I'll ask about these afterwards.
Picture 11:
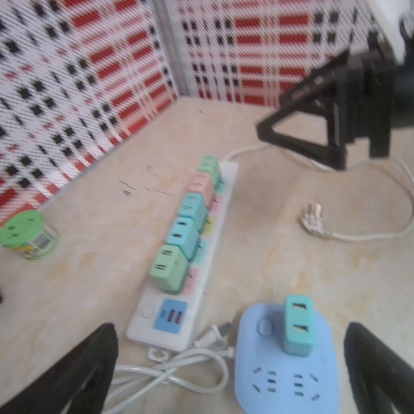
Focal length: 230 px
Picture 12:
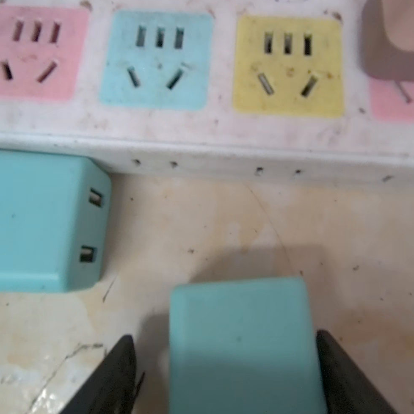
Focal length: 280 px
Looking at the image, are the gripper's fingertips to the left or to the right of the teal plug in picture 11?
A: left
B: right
A: left
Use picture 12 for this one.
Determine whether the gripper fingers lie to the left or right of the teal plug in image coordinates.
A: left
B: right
B: right
